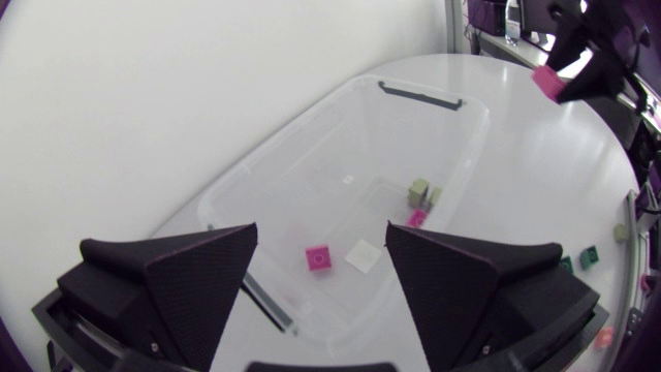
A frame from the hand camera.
- pixel (246, 98) depth beyond the pink brick near (317, 257): 214 mm
- distance from the pink brick near (317, 257) to pixel (306, 129): 169 mm
- lens-to-pixel (306, 129) distance: 275 mm
- pixel (123, 185) range from camera: 366 mm
- pixel (246, 98) → pixel (143, 45) length: 275 mm
- pixel (143, 45) depth: 300 mm
- pixel (337, 323) depth (from camera): 250 mm
- pixel (451, 158) → pixel (337, 323) length: 274 mm
